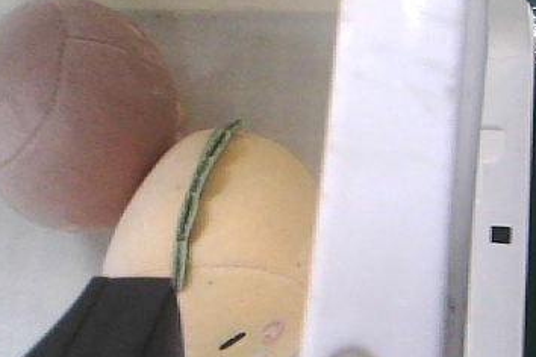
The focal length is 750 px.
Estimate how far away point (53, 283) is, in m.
0.331
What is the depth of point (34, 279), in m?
0.334
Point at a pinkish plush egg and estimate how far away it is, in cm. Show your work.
Location: (73, 100)
Opposite edges: (3, 195), (129, 22)
Size in the image = sqrt((129 - 3)^2 + (195 - 22)^2) = 214 px
True size: about 7.9 cm
Distance from the camera = focal length * true size / size in the image = 750 * 7.9 / 214 = 27.7 cm
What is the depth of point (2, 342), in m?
0.329
